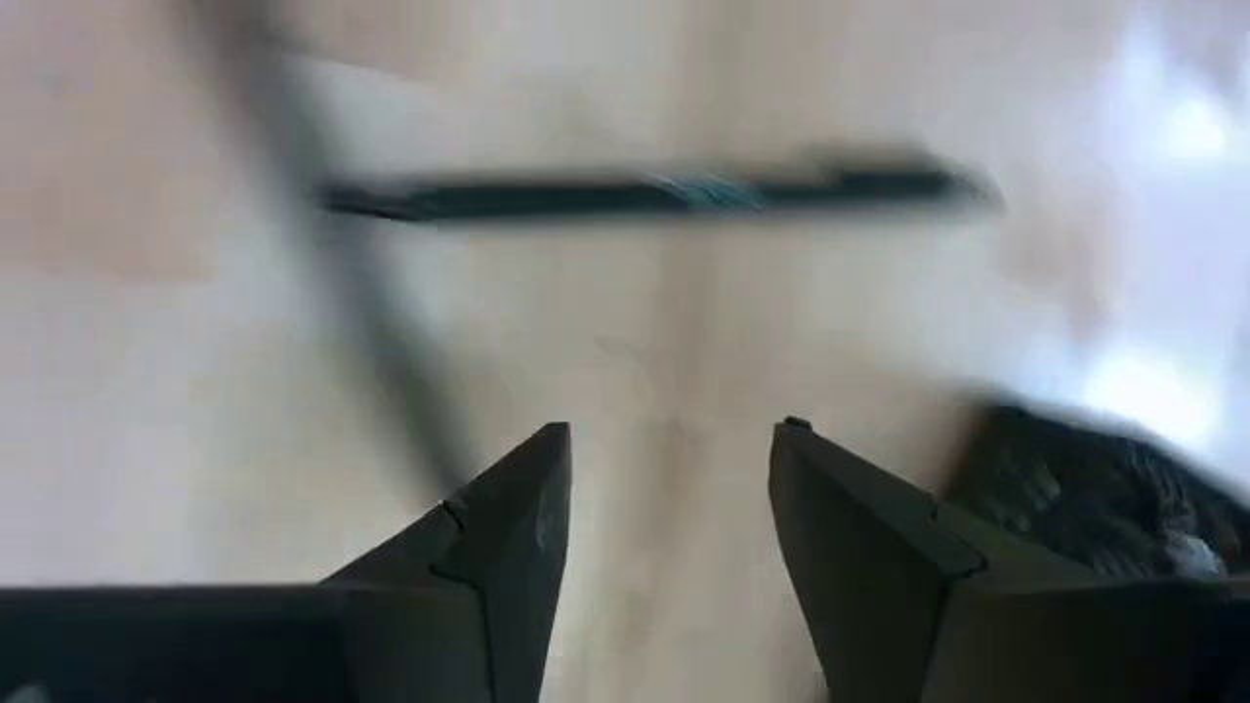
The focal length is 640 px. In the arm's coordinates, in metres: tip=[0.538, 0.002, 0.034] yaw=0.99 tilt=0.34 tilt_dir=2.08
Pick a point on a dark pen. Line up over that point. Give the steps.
Dark pen: at (645, 192)
Where the gripper would land: (638, 419)
Error right in the image ≈ 0.001 m
Error up in the image ≈ 0.053 m
Image right, in the arm's axes = (cos(yaw), sin(yaw)) = (cos(0.99), sin(0.99)) = (0.549, 0.836)
Image up, in the arm's axes = (-sin(yaw), cos(yaw)) = (-0.836, 0.549)
Move = error right × image right + error up × image up = 0.001 × (0.549, 0.836) + 0.053 × (-0.836, 0.549) = (-0.044, 0.030) m
Target = tip + move = (0.538, 0.002) + (-0.044, 0.030) = (0.494, 0.032) m
Length of the move = √((-0.044)² + 0.030²) = 0.053 m
Already lined up (within 0.02 m)? 0.053 ≥ 0.02, so no
